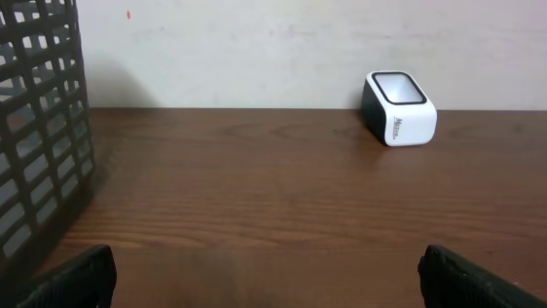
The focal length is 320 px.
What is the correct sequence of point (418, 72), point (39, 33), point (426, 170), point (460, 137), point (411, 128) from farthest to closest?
point (418, 72), point (460, 137), point (411, 128), point (426, 170), point (39, 33)

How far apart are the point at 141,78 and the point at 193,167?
0.25 meters

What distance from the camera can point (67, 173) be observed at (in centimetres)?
30.2

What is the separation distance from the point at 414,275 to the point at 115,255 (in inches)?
11.24

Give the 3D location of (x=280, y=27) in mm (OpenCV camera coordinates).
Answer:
(13, -221, 552)

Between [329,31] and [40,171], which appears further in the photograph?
[329,31]

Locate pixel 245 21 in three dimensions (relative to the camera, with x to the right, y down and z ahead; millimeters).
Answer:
(-48, -228, 542)

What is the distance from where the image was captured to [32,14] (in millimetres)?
243

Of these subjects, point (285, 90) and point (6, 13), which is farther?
point (285, 90)

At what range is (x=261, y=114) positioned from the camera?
0.60 meters

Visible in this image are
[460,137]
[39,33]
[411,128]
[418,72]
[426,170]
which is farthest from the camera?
[418,72]

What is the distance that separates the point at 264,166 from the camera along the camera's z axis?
44.8 centimetres

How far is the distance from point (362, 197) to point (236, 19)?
1.192 feet

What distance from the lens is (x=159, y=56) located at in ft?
1.84

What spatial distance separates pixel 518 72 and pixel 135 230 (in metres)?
0.73

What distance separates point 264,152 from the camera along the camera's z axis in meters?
0.48

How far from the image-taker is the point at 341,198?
0.39 meters

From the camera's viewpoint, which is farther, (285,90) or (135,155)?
(285,90)

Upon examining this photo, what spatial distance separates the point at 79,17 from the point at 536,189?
739mm

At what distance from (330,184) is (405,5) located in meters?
0.36

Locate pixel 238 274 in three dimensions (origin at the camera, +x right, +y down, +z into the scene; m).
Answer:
(-0.032, 0.111, 0.291)

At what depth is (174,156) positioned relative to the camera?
459 mm

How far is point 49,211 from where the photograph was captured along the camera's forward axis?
282mm
